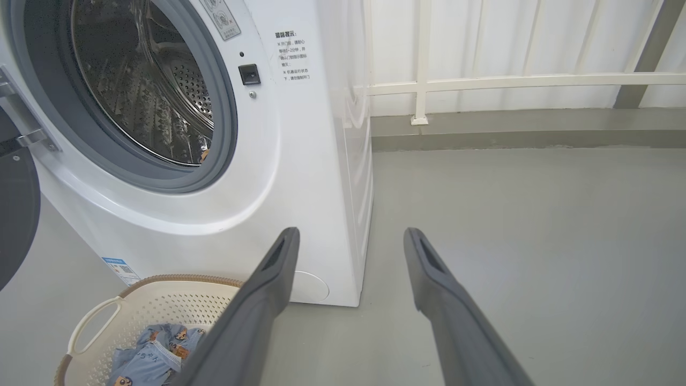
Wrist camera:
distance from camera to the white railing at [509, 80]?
around 37.8 inches
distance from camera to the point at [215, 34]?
around 11.0 inches
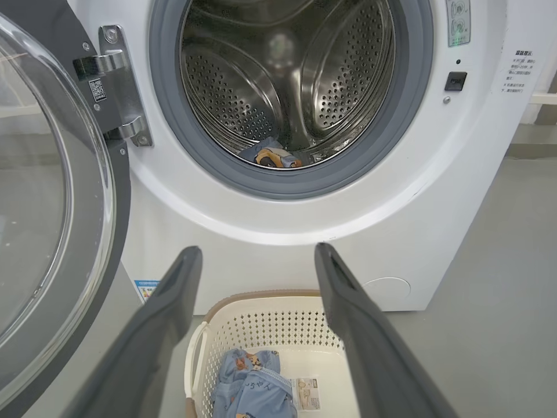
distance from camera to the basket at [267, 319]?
around 20.2 inches
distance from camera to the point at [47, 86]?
around 8.2 inches
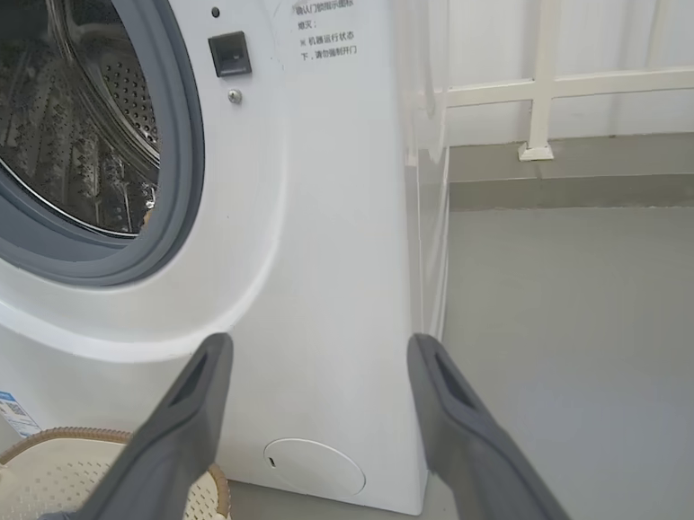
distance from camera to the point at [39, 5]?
around 20.8 inches
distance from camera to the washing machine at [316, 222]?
around 10.6 inches
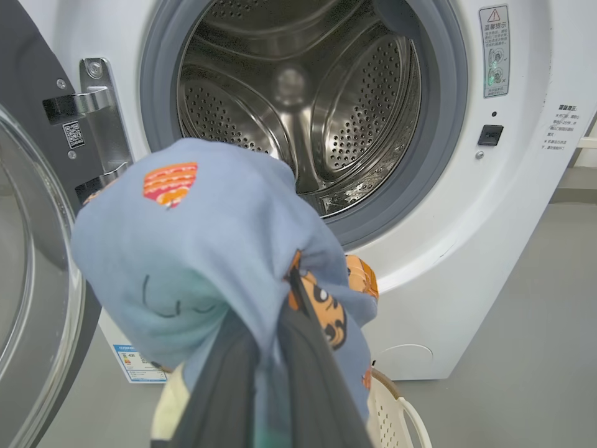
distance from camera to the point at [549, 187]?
around 13.7 inches
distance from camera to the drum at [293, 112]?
around 24.0 inches
